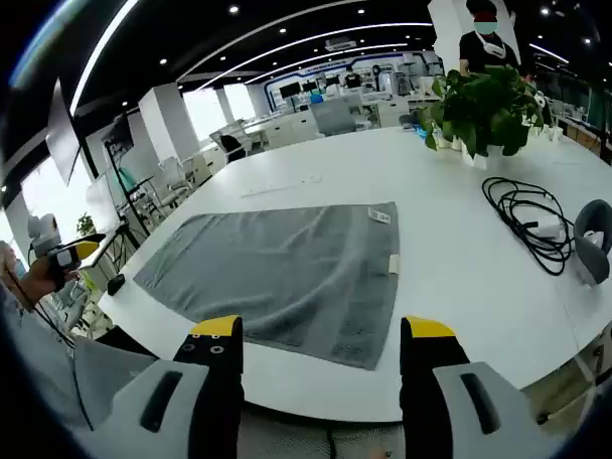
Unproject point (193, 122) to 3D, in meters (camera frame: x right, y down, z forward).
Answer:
(-3.065, -2.853, 4.601)

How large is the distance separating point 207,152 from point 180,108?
1829 mm

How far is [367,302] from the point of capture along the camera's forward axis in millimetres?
270

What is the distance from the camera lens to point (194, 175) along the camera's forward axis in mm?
3989

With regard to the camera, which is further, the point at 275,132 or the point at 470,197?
the point at 275,132

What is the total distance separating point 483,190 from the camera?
0.356 meters

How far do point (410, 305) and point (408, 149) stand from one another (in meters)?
0.606

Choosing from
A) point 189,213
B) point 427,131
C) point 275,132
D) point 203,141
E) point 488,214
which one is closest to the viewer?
point 488,214

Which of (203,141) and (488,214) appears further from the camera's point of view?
(203,141)

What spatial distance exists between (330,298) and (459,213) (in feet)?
0.982

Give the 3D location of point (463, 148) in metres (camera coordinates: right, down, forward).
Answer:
(0.484, -0.249, 0.486)

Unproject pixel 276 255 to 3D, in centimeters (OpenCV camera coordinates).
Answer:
(-5.8, 5.0, 41.1)

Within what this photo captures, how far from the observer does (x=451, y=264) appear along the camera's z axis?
0.265 meters

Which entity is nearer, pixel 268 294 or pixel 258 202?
pixel 268 294

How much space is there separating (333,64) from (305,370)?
7.162 metres

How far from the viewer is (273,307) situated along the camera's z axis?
311 millimetres

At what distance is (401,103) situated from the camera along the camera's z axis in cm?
216.0

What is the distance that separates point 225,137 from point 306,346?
10.519 feet

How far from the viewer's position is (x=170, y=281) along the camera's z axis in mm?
442

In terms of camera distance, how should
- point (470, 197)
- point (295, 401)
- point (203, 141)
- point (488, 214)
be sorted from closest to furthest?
point (295, 401) < point (488, 214) < point (470, 197) < point (203, 141)

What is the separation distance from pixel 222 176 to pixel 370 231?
37.26 inches

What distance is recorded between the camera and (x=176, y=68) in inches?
134.11

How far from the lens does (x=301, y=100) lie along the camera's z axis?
15.264ft
